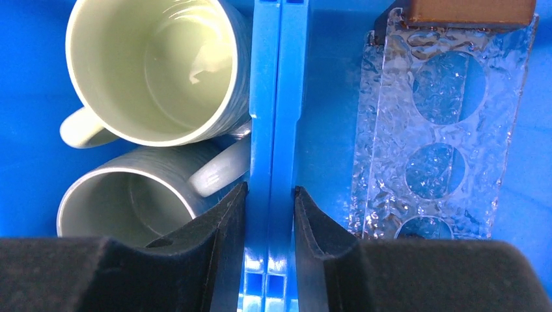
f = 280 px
The surface at (346, 22) is at a depth of 21.3 centimetres.
The range from the camera to the surface at (414, 166) is 16.5 centimetres.
The surface at (32, 45) appears at a camera distance of 15.5 centimetres.
Of the surface at (152, 21) and the surface at (177, 202), the lower depth value goes to the surface at (152, 21).
In this image, the depth of the surface at (272, 51) is roughly 11.8 centimetres.
The surface at (30, 212) appears at a camera distance of 15.9 centimetres.
Taking depth into account, the surface at (272, 51) and the surface at (177, 202) are 17.4 centimetres apart.
